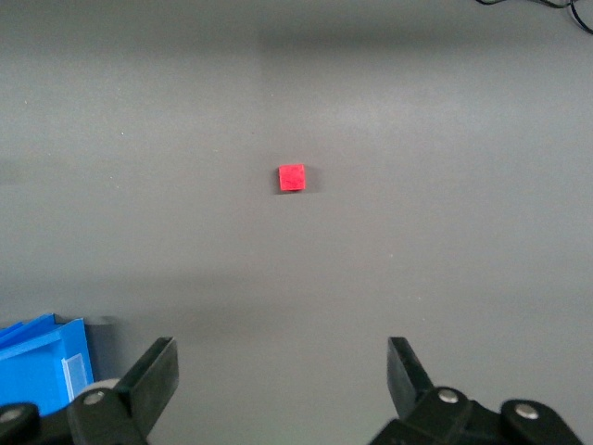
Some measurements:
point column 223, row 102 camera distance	0.533 m
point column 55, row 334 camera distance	0.511 m
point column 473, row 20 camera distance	0.517 m
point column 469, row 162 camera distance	0.550 m
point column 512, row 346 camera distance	0.600 m
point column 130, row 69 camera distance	0.524 m
